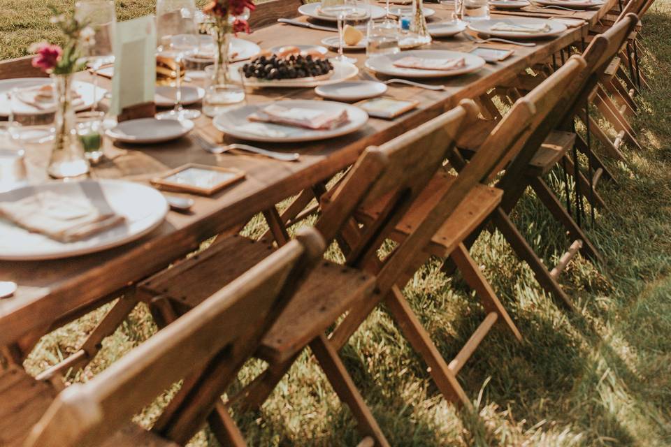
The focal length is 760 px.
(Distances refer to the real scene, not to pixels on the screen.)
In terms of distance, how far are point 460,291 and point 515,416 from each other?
748 millimetres

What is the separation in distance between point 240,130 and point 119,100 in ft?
1.08

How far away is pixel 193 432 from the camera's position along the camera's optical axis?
140 centimetres

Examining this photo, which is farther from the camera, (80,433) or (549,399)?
(549,399)

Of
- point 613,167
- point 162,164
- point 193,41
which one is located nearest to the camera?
point 162,164

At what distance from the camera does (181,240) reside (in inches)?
59.5

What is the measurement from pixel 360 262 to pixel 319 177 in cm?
34

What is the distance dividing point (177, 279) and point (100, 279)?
2.48 feet

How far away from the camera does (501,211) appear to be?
2973 mm

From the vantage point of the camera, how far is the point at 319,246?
115 cm

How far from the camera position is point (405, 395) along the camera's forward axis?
2514 mm

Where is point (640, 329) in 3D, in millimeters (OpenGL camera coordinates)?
(1168, -405, -2902)

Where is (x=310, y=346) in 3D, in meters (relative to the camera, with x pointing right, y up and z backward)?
(-0.07, -0.35, -2.12)

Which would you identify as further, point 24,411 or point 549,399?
point 549,399

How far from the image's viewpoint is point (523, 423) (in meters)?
2.44

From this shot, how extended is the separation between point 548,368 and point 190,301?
1389 millimetres

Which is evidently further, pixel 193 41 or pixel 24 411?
pixel 193 41

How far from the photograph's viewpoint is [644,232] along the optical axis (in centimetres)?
377

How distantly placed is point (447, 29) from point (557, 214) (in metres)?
0.98

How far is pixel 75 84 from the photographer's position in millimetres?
2197

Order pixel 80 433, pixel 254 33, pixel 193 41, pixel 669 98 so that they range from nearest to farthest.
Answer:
1. pixel 80 433
2. pixel 193 41
3. pixel 254 33
4. pixel 669 98

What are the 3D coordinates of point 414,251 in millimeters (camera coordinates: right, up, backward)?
(225, -78, -2154)

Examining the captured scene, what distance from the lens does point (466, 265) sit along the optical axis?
2770 millimetres
